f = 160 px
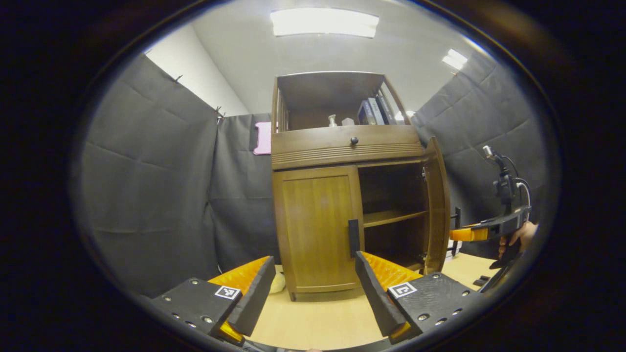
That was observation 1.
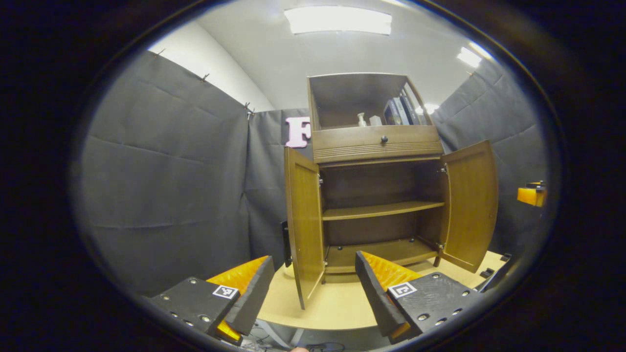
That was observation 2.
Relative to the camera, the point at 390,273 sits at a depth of 8.1 cm.
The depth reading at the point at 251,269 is 9.2 cm.
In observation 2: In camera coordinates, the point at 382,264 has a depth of 9.6 cm.
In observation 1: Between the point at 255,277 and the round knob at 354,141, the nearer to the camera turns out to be the point at 255,277.
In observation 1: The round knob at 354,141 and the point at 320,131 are 10.6 cm apart.
